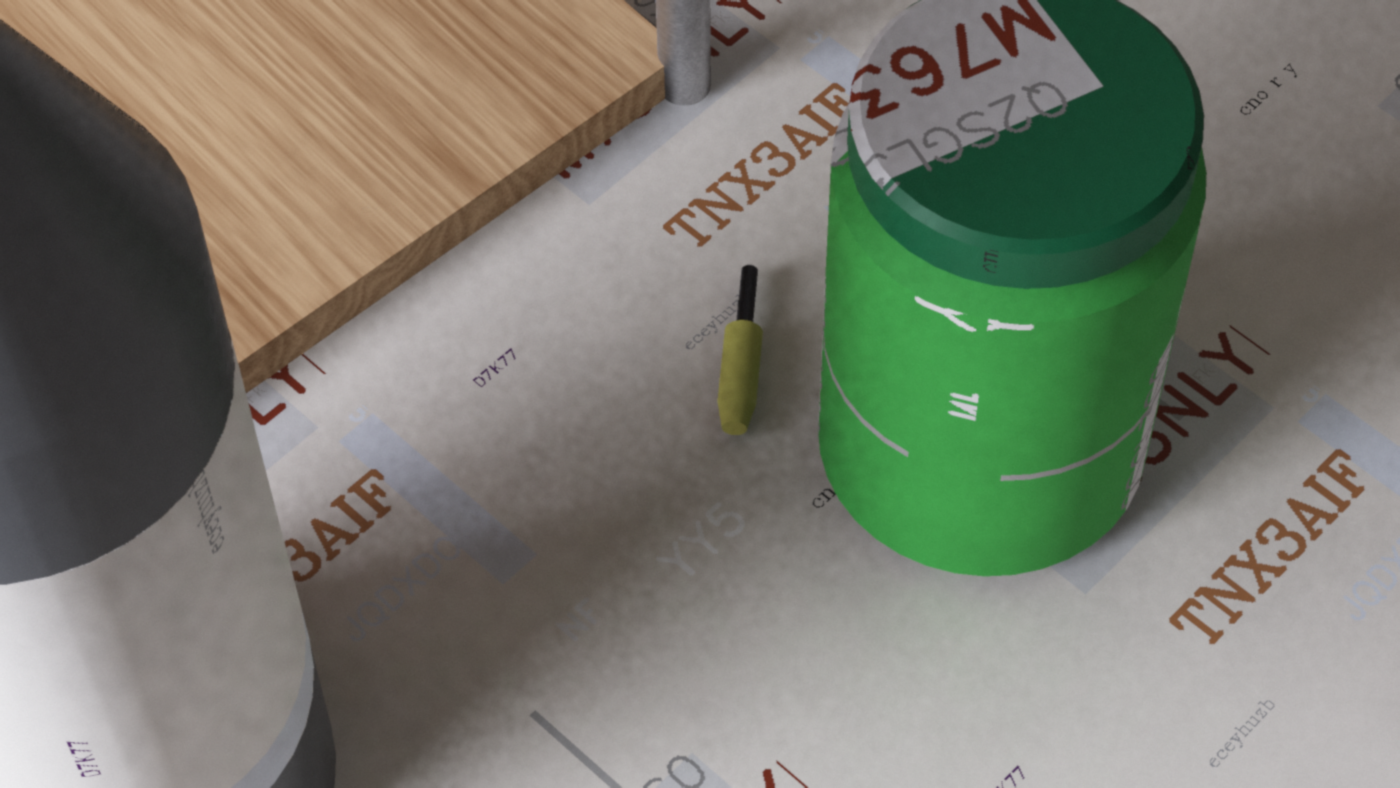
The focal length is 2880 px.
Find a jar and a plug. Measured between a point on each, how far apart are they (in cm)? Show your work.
Jar: pixel (1005, 275), depth ≈ 54.0 cm
Plug: pixel (740, 360), depth ≈ 65.7 cm
Difference across the image ≈ 5.0 cm
Depth difference = 65.7 - 54.0 = 11.7 cm
Straight-line distance = √(difference across the image² + depth difference²) = √(5.0² + 11.7²) = 12.7 cm
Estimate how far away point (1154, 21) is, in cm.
72.2
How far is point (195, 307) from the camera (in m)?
0.454
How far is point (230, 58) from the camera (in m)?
0.702
